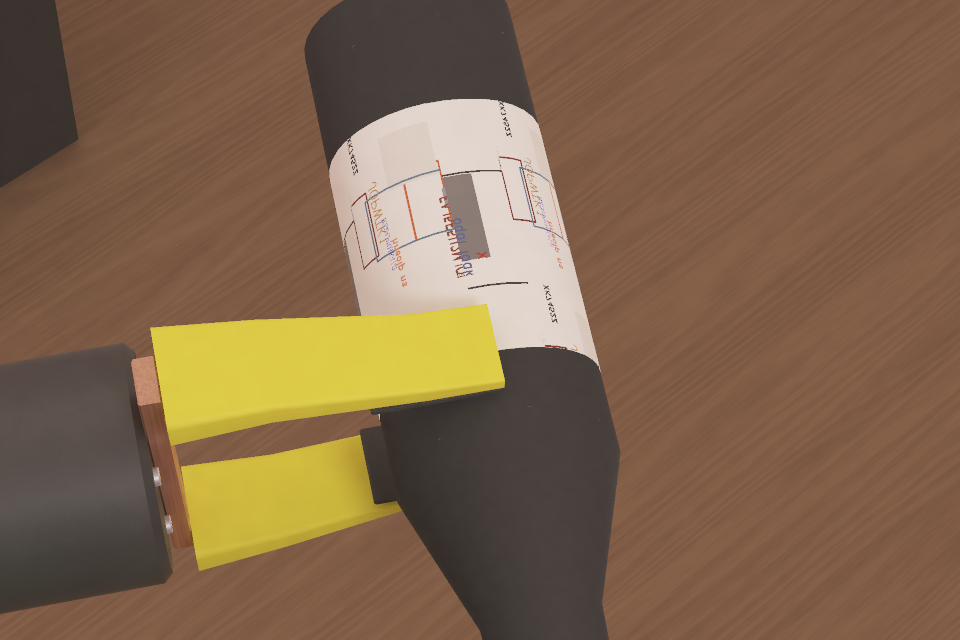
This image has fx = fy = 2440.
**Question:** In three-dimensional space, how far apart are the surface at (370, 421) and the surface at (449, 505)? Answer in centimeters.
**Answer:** Roughly 146.9cm.

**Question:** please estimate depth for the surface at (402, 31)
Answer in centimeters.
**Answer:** Roughly 66.2cm.

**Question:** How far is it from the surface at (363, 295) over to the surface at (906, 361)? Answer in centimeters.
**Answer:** Roughly 153.6cm.

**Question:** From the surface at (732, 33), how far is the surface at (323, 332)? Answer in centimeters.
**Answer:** Roughly 181.1cm.

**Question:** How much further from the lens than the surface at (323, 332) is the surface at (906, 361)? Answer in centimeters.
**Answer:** Roughly 152.5cm.

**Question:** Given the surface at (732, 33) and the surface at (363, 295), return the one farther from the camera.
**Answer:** The surface at (732, 33).

